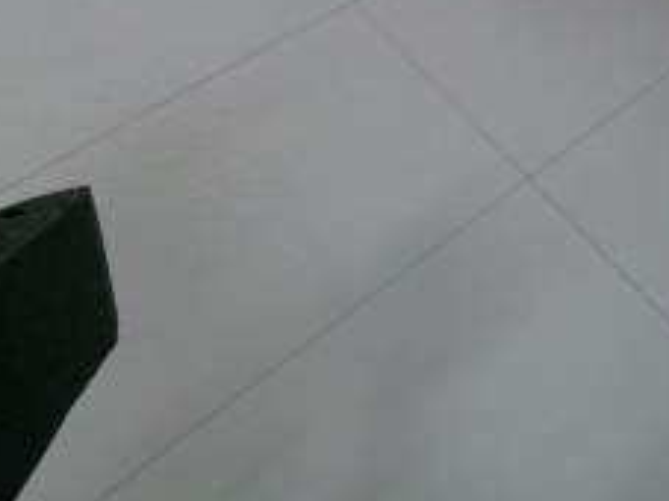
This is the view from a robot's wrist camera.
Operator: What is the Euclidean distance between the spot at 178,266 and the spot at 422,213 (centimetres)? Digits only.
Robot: 7.5
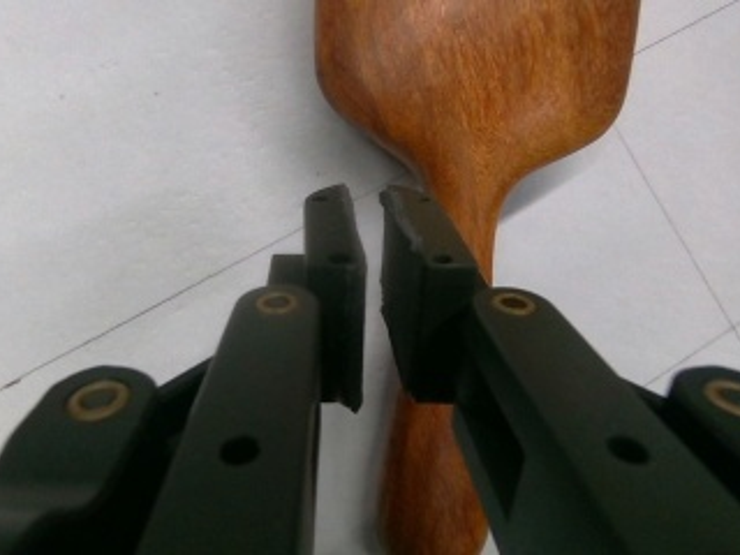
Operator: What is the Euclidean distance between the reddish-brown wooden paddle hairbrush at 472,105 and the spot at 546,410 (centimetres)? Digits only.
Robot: 8.2
